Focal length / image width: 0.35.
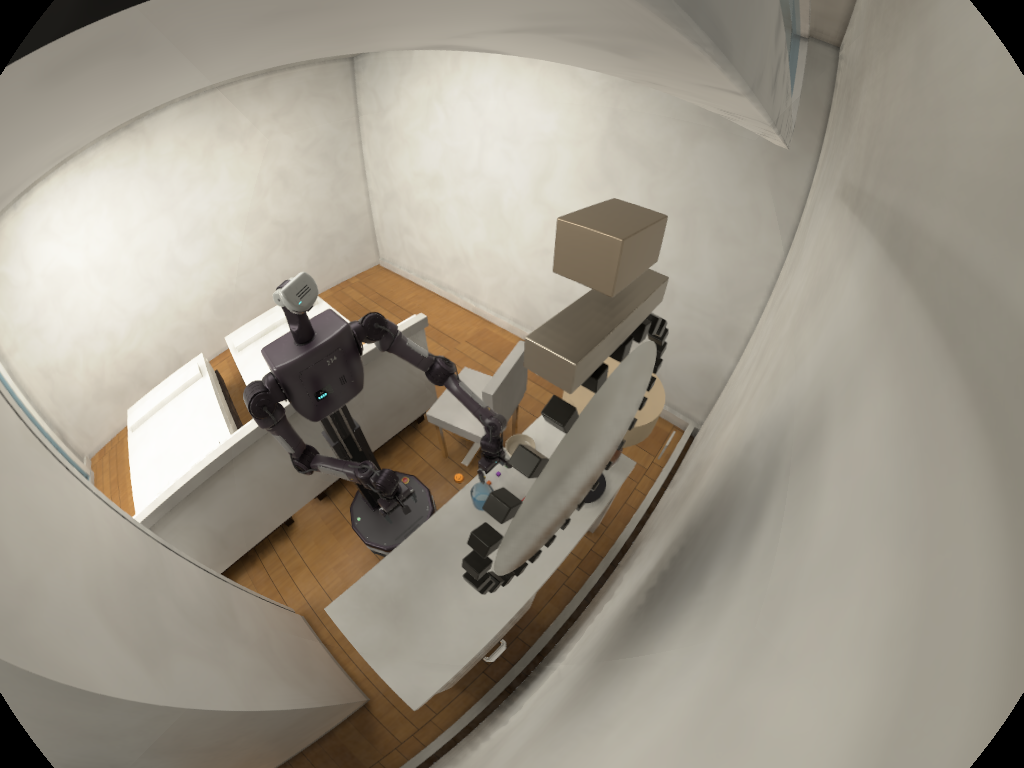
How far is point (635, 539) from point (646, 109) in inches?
103.07

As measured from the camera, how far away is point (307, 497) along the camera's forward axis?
191.7 cm

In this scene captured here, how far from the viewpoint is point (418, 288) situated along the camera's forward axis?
4.09 meters

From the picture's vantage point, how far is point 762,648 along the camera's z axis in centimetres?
15.5

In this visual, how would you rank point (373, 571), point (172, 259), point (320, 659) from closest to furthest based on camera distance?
1. point (373, 571)
2. point (320, 659)
3. point (172, 259)

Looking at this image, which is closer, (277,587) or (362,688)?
(362,688)

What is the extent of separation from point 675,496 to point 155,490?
3125 millimetres

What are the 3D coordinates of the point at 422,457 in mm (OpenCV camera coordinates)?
(-638, 524, 2481)

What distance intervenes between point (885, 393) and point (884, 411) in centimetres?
1.9

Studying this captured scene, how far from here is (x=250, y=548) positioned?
5.442 ft

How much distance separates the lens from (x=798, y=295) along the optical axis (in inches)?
29.69

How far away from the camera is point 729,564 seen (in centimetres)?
33.2

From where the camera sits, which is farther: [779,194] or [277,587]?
[277,587]

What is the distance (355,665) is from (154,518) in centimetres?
132.6

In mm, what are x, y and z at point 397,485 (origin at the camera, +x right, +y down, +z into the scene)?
(-363, 322, 1074)

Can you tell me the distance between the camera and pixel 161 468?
1610 millimetres

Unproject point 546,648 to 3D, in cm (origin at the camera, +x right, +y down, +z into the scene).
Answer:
(18.9, 144.8, 159.8)

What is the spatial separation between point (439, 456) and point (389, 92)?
3532mm

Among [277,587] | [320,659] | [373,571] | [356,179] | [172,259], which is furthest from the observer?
[356,179]

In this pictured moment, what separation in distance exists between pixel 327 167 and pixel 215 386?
2712 mm

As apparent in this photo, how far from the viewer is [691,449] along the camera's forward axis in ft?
7.34

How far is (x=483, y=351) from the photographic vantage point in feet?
10.80
